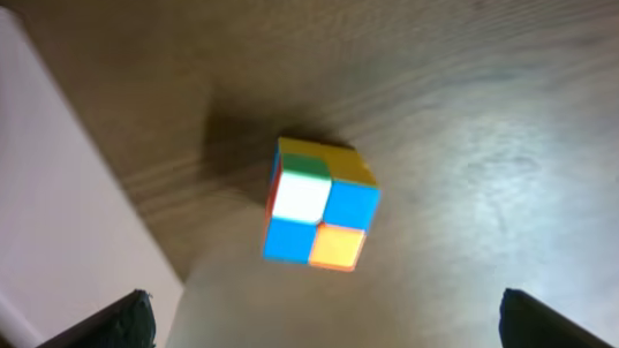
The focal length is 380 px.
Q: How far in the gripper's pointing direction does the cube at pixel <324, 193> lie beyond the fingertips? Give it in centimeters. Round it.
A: 9 cm
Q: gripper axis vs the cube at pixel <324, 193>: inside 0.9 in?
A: yep
